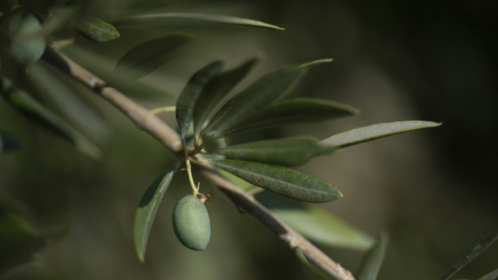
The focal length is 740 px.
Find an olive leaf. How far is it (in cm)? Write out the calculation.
Position in the image: (196, 17)
Edge pixels: (122, 19), (283, 28)
Apparent size = sqrt((283 - 122)^2 + (28 - 19)^2) = 161 px
Physical size: about 5.8 cm
Depth = focal length * physical size / apparent size = 740 * 5.8 / 161 = 26.7 cm
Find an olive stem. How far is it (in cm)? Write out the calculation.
Position in the image: (190, 174)
Edge pixels: (184, 147), (195, 196)
Apparent size = sqrt((195 - 184)^2 + (196 - 147)^2) = 50 px
Physical size: about 1.7 cm
Depth = focal length * physical size / apparent size = 740 * 1.7 / 50 = 25.2 cm
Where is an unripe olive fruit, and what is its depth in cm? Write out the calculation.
Position in the image: (192, 223)
Edge pixels: (185, 196), (198, 250)
Apparent size = sqrt((198 - 185)^2 + (250 - 196)^2) = 56 px
Physical size: about 1.8 cm
Depth = focal length * physical size / apparent size = 740 * 1.8 / 56 = 23.8 cm
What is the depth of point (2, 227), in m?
0.308
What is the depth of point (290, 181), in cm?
24.6
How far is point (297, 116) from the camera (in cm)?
23.3
